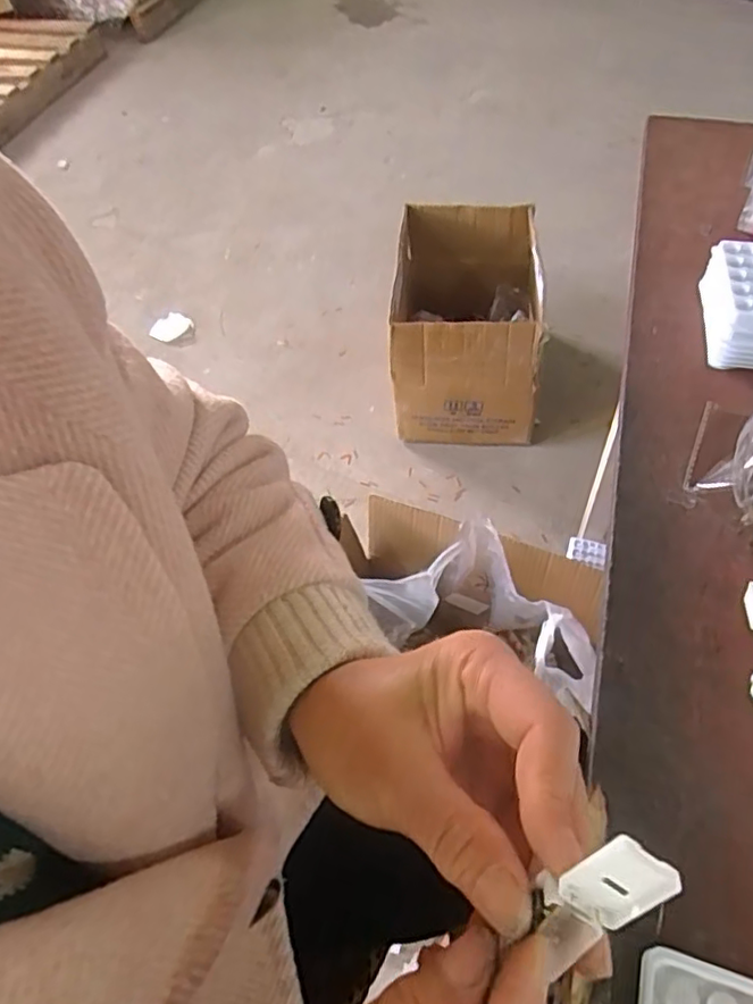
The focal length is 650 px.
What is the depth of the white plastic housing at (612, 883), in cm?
17.2
